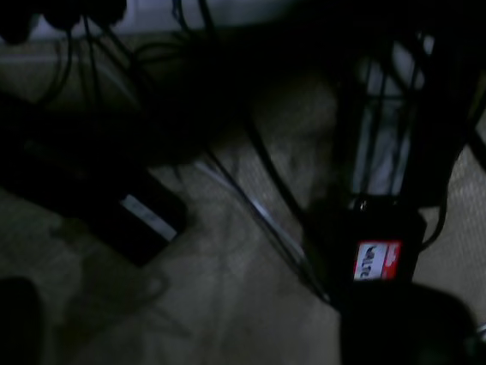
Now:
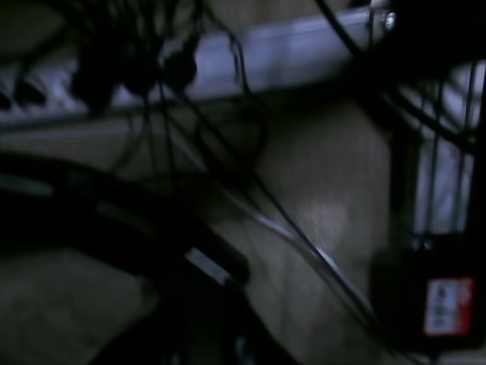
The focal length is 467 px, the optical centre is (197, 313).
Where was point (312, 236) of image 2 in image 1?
[251, 187]
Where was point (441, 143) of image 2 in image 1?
[385, 103]
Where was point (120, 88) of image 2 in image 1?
[39, 20]
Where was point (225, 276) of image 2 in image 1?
[160, 222]
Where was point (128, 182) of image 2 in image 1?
[56, 117]
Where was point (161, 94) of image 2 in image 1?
[86, 30]
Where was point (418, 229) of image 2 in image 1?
[355, 189]
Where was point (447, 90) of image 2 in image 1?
[397, 48]
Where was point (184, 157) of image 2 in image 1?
[118, 92]
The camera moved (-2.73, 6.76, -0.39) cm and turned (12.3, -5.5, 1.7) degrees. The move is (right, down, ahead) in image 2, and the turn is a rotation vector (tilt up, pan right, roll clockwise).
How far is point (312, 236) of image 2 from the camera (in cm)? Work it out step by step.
Match in image 1: (251, 187)
Lens distortion: small
With the camera's turn undone = (251, 187) rotated by (-12.3, 5.5, -1.7) degrees = (292, 287)
Disparity in y = 287 - 236 = 51 px
Pixels from centre = 287 - 313 = -26 px
Depth = (focal length × move down - pixels from centre × move ahead) / disparity = (467 × 6.76 - (-26) × (-0.39)) / 51 = (3156.92 - 10.14) / 51 = 3146.78 / 51 = 61.7 cm
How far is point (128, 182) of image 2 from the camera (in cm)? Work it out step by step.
Match in image 1: (56, 117)
Lens distortion: small
With the camera's turn undone = (56, 117) rotated by (-12.3, 5.5, -1.7) degrees = (107, 233)
Disparity in y = 233 - 182 = 51 px
Pixels from centre = 233 - 313 = -80 px
Depth = (focal length × move down - pixels from centre × move ahead) / disparity = (467 × 6.76 - (-80) × (-0.39)) / 51 = (3156.92 - 31.2) / 51 = 3125.72 / 51 = 61.3 cm
